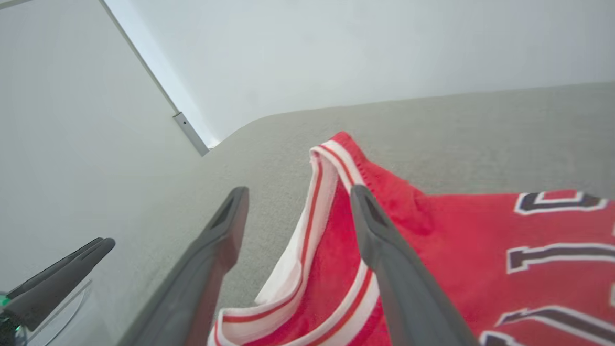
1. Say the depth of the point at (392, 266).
~7.0 centimeters.
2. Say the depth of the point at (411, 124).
~32.6 centimeters.
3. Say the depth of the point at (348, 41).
~59.7 centimeters.
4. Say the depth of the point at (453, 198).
~19.6 centimeters.
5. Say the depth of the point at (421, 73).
~54.5 centimeters.
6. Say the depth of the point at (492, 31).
~43.7 centimeters.
